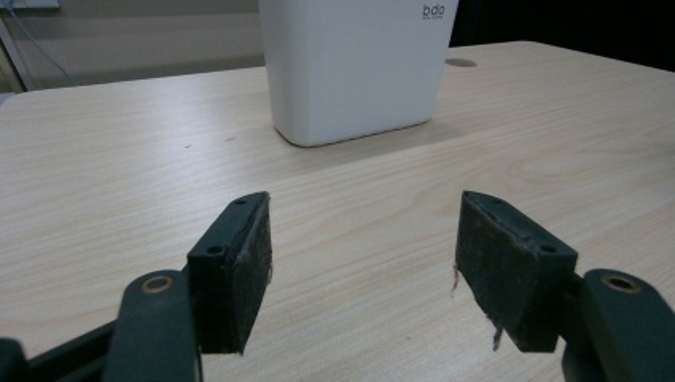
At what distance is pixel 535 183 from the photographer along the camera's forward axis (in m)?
0.23

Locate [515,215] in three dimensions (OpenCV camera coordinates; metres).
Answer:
(0.044, 0.006, 0.084)

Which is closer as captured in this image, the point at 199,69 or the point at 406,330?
the point at 406,330

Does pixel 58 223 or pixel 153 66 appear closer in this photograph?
pixel 58 223

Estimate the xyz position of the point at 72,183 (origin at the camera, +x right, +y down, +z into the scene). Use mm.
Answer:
(-161, -4, 209)

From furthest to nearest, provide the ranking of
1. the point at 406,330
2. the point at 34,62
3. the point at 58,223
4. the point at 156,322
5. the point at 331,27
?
1. the point at 34,62
2. the point at 331,27
3. the point at 58,223
4. the point at 406,330
5. the point at 156,322

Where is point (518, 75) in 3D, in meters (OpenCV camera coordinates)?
(0.245, -0.154, 0.460)

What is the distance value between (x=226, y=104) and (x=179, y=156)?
4.34 inches

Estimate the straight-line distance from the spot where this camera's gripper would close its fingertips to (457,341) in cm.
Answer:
6.7

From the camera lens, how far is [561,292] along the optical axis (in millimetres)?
68

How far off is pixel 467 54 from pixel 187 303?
59.4cm

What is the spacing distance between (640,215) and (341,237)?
18.6cm

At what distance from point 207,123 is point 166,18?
4.167 ft

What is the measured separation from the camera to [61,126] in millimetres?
278

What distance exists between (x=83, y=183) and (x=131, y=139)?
0.07 m

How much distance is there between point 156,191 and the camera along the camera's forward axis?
20.6 centimetres

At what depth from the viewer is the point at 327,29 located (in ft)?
0.72

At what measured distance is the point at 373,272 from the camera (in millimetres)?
161

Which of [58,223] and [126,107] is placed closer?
[58,223]

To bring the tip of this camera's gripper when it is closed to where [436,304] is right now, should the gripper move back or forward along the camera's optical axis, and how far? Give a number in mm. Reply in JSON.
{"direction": "forward", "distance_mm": 35}

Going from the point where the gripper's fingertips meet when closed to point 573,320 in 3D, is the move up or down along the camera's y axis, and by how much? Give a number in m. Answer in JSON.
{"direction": "down", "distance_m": 0.018}

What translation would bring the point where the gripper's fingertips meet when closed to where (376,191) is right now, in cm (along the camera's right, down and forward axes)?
(1.5, -0.6, 10.5)

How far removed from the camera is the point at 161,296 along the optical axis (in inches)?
2.46

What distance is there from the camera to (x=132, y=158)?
0.24 meters

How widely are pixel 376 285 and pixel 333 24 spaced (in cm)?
16.3

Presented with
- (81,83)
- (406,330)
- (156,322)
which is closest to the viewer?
(156,322)

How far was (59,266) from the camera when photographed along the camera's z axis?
155 mm
